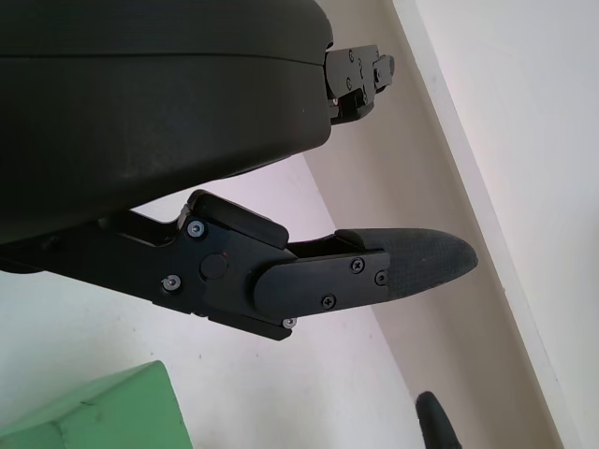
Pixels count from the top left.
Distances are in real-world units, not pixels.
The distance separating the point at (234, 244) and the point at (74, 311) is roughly 14.2 centimetres.
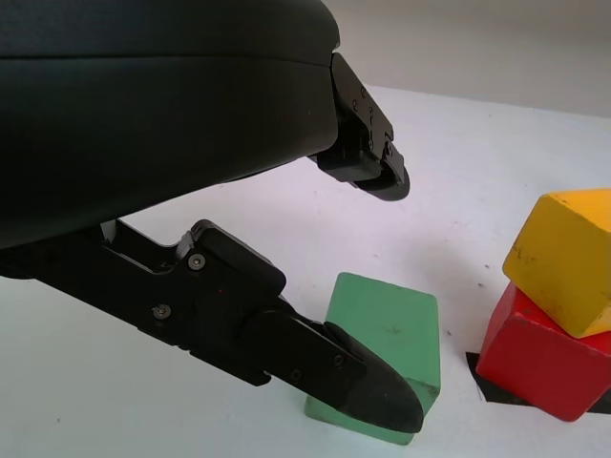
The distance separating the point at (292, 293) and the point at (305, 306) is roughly 1.2 centimetres.
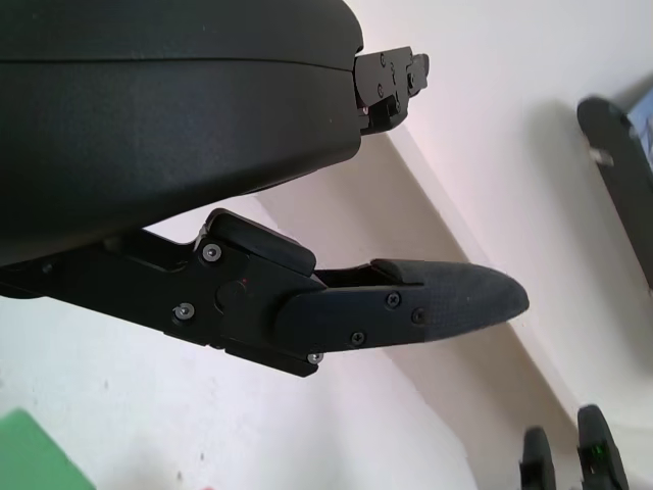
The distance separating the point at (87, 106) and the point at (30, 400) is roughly 20.0 centimetres.
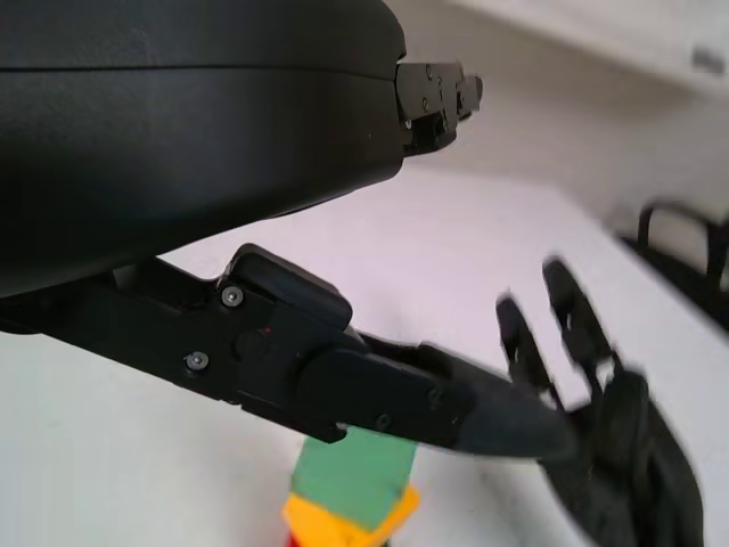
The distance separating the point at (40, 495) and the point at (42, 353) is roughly 9.6 centimetres.
